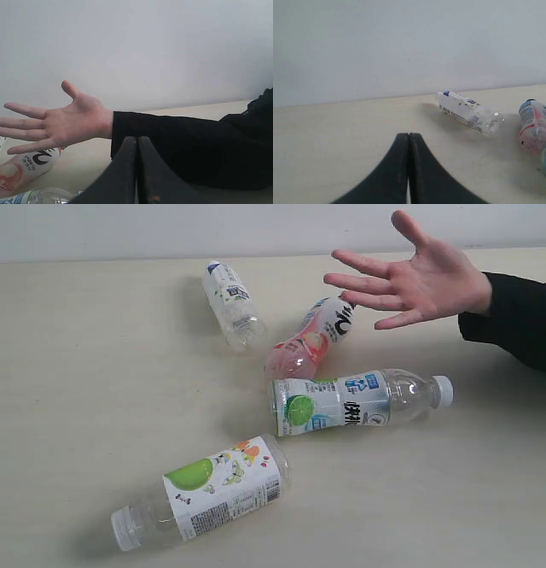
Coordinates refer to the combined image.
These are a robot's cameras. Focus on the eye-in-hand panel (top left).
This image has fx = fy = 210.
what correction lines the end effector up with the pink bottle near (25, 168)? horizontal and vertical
left by 21.3 centimetres; down by 21.0 centimetres
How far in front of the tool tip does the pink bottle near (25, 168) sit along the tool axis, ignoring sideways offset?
24.1 centimetres
